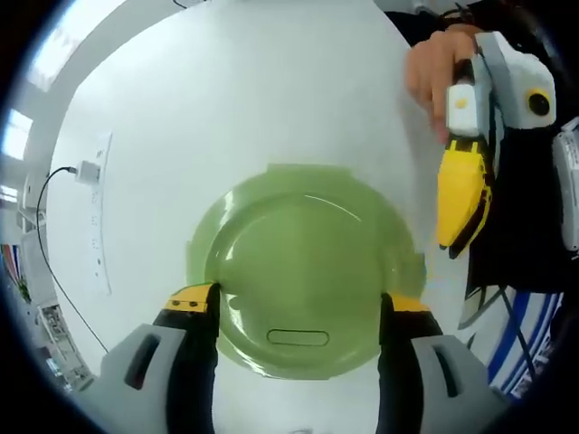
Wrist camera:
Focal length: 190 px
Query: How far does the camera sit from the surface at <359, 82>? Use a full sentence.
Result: Measured from the camera, the surface at <359, 82> is 20.5 cm away.
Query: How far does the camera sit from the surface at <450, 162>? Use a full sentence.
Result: Measured from the camera, the surface at <450, 162> is 7.5 cm away.
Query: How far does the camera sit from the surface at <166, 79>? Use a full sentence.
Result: Measured from the camera, the surface at <166, 79> is 21.4 cm away.
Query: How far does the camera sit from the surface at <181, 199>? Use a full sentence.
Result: Measured from the camera, the surface at <181, 199> is 19.7 cm away.
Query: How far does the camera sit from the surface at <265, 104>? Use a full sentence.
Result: Measured from the camera, the surface at <265, 104> is 20.4 cm away.
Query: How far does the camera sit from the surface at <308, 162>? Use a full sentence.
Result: Measured from the camera, the surface at <308, 162> is 19.8 cm away.
